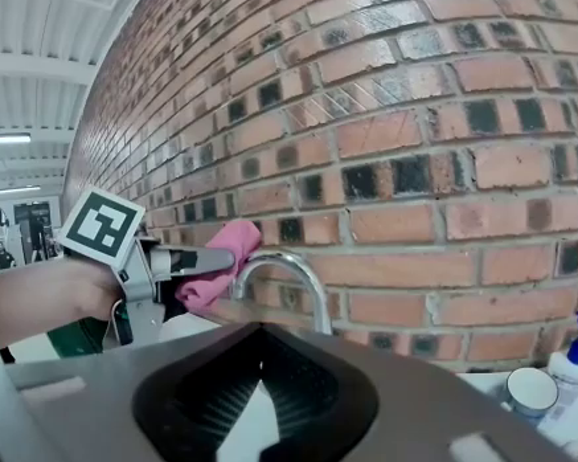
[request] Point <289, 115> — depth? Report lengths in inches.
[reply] 11.7 inches.
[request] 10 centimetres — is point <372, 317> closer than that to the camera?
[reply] No.
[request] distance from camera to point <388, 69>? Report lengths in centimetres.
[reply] 21.9 centimetres.
